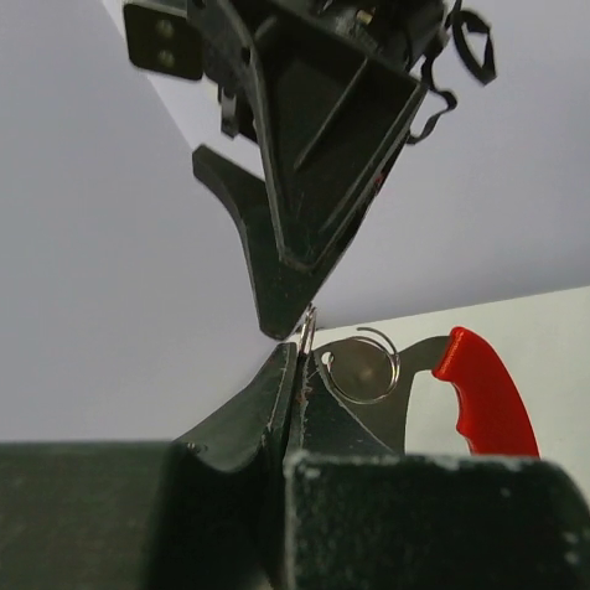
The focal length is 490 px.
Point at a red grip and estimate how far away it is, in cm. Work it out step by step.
Pixel: (493, 422)
Endpoints: (459, 409), (514, 384)
Size in pixels = sqrt((514 - 459)^2 + (409 - 384)^2) = 60 px
Real size ≈ 2.1 cm
Depth = focal length * real size / size in pixels = 490 * 2.1 / 60 = 17.1 cm
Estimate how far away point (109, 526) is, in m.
0.03
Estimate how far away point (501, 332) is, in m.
0.66
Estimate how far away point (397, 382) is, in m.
0.15
